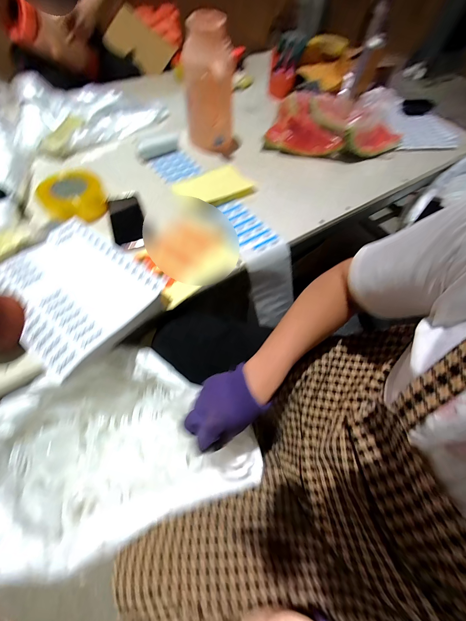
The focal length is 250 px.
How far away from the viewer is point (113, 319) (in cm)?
40.3

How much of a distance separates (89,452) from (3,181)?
59.7cm

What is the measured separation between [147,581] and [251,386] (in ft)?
0.888

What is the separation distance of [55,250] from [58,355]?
0.738 feet

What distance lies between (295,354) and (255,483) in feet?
0.727

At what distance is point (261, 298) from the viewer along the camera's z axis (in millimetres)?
598

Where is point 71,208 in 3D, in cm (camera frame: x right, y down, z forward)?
(-35.4, -22.4, 54.5)

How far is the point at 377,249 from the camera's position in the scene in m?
0.321

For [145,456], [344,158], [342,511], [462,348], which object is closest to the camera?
[462,348]

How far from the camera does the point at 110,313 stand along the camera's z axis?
408mm

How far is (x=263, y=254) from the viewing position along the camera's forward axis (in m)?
0.544

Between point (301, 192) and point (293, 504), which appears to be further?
point (301, 192)

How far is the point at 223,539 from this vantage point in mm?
329

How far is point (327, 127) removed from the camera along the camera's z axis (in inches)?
28.06

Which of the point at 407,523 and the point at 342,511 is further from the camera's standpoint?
the point at 342,511

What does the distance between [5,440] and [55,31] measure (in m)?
1.244

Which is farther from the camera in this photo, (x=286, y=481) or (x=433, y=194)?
(x=433, y=194)

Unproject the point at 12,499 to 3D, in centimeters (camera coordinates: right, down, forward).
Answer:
(-31.7, 27.1, 35.7)

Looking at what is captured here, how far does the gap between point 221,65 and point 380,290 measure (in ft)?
2.079

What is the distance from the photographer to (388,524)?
259mm

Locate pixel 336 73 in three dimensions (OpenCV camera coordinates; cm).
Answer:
(37.0, -84.4, 88.6)

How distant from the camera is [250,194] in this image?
64.7cm

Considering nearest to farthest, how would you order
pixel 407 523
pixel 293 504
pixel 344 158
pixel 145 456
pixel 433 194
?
1. pixel 407 523
2. pixel 293 504
3. pixel 145 456
4. pixel 344 158
5. pixel 433 194
